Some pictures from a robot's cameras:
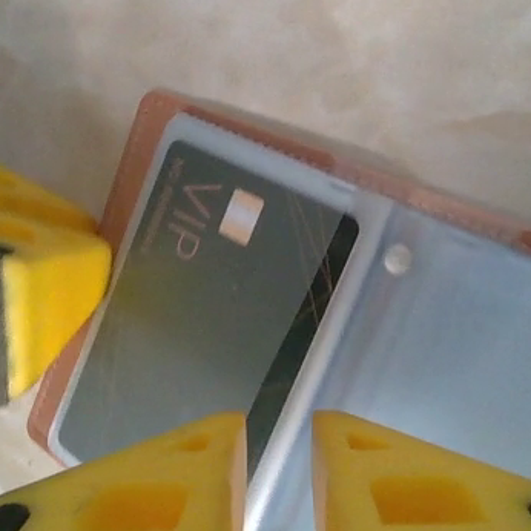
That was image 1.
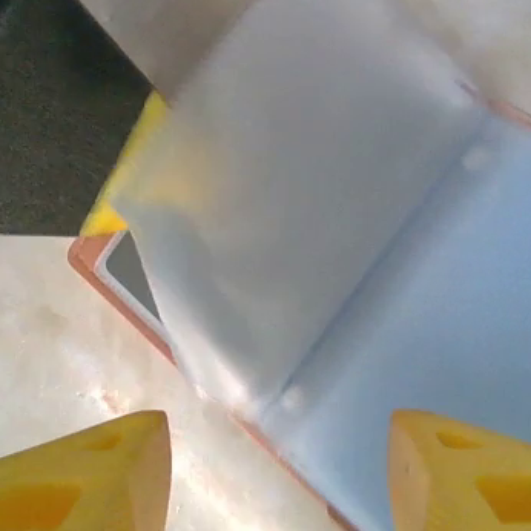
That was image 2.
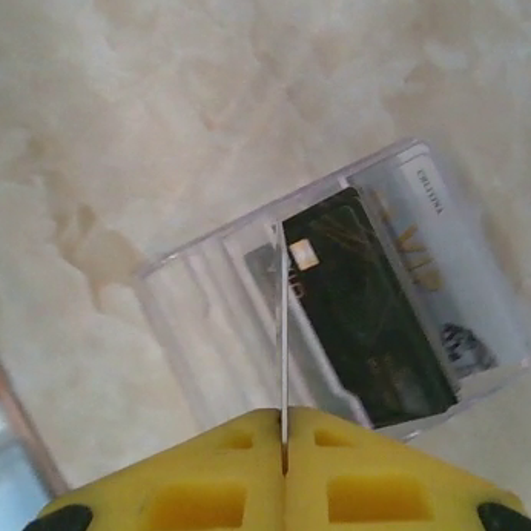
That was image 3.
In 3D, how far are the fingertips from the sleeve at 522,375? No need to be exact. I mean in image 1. 5 cm
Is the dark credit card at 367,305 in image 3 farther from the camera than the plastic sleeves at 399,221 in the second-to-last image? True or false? true
